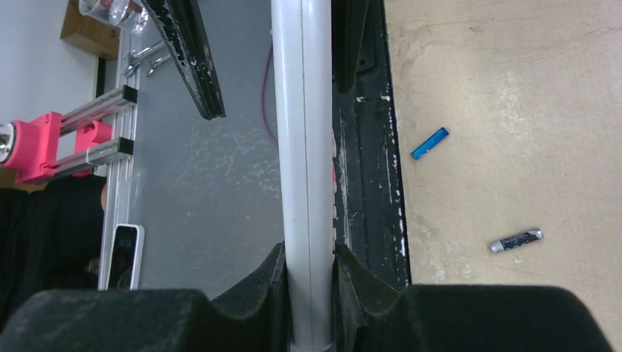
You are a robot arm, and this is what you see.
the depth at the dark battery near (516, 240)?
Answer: approx. 276 mm
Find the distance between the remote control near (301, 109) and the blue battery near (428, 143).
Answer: approx. 270 mm
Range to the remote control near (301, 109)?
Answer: approx. 92 mm
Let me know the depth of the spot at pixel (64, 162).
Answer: approx. 735 mm
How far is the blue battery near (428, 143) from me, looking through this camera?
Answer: approx. 331 mm
